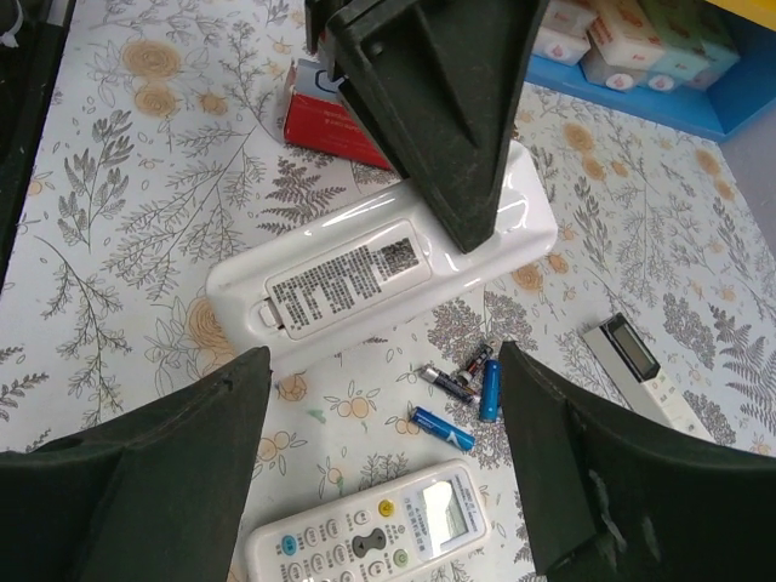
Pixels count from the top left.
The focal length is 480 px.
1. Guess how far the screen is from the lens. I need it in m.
0.26m
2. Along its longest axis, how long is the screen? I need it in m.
0.03m
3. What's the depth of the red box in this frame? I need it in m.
0.34m
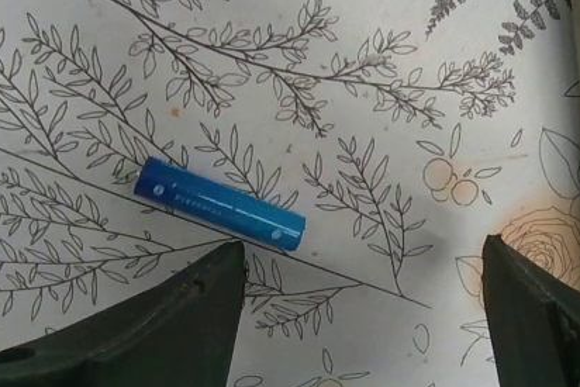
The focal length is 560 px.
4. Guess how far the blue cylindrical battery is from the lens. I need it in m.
0.14m
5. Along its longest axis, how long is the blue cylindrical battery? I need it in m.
0.04m
